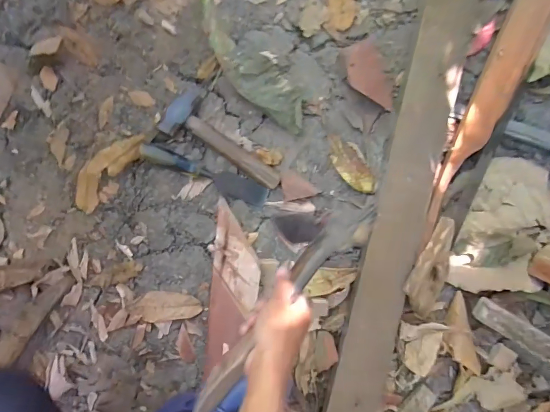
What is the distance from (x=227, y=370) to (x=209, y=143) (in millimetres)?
396

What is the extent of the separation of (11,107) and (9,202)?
166 mm

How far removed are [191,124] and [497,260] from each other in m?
0.64

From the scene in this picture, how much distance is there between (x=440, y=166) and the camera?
0.69m

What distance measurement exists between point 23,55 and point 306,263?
60.4 centimetres

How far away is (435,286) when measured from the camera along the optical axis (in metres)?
0.70

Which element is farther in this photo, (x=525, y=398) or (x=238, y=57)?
(x=525, y=398)

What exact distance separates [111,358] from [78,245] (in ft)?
0.70

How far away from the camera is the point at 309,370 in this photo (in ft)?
2.32

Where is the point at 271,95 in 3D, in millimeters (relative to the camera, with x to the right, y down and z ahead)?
(-6, -197, 648)

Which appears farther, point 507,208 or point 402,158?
point 507,208

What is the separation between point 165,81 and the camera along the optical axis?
663mm

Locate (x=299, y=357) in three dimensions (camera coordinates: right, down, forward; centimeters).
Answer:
(4.8, 29.8, 71.2)

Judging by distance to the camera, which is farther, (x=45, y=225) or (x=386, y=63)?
(x=386, y=63)

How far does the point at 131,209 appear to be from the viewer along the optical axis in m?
0.67

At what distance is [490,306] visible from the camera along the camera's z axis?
631 mm

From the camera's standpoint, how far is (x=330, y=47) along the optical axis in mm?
696

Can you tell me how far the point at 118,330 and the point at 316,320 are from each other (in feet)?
1.21

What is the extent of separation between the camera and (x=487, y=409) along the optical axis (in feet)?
2.40

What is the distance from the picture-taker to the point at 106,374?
2.171 ft

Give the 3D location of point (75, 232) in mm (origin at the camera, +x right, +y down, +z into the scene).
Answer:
(-358, 47, 653)
